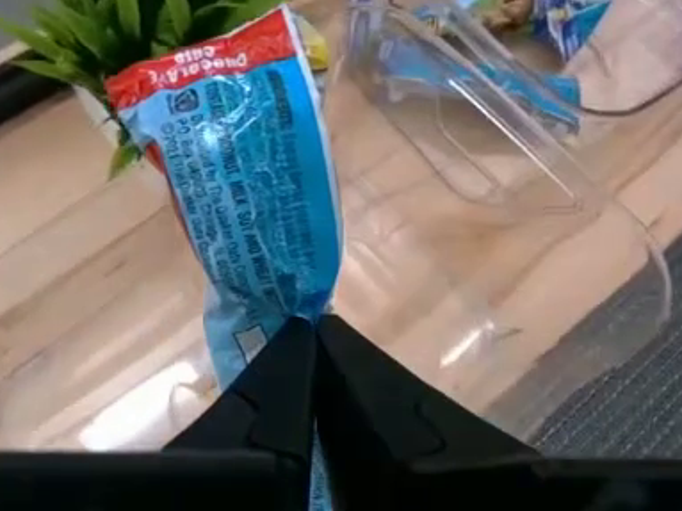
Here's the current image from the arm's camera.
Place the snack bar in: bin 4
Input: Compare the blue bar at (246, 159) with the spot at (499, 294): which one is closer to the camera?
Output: the blue bar at (246, 159)
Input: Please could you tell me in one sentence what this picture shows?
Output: The picture shows a black gripper holding a blue and red wrapped snack bar over a wooden surface with clear plastic containers and a green plant nearby.
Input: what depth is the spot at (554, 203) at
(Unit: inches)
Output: 13.7 inches
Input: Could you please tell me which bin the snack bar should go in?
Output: Bin 4
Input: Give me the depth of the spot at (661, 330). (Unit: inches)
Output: 13.1 inches
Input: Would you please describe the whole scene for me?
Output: A black gripper is holding a snack bar in a blue and red wrapper above a light wooden surface. Clear plastic containers sit around it, and one at the upper right has blue packaging in or behind it. A plant with green leaves is at the upper left, and dark grey ribbed material shows at the right edge.
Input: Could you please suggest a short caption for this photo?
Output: Gripper holding a wrapped snack bar
